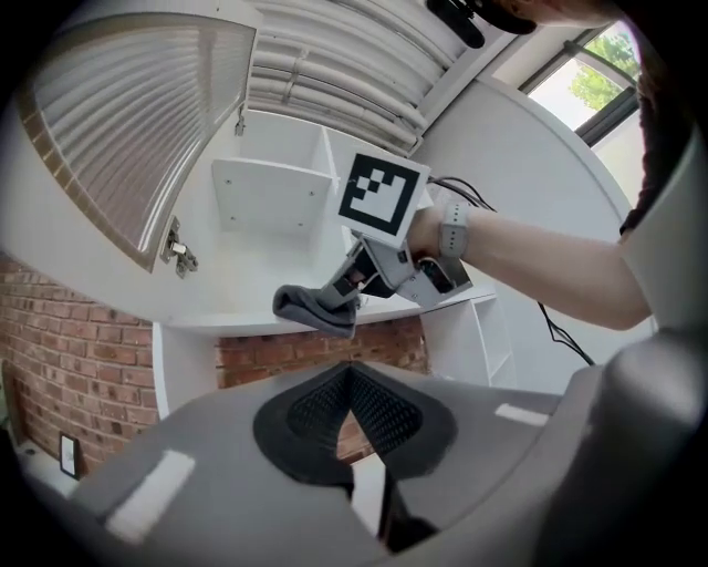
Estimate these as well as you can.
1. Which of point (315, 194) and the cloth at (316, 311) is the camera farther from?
Point (315, 194)
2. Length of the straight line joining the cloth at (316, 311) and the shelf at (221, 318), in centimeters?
12.2 cm
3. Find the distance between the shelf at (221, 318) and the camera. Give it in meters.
0.176 m
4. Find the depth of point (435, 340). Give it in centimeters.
57.6 cm
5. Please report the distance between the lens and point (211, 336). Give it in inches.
11.8 in
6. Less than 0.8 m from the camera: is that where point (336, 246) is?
Yes
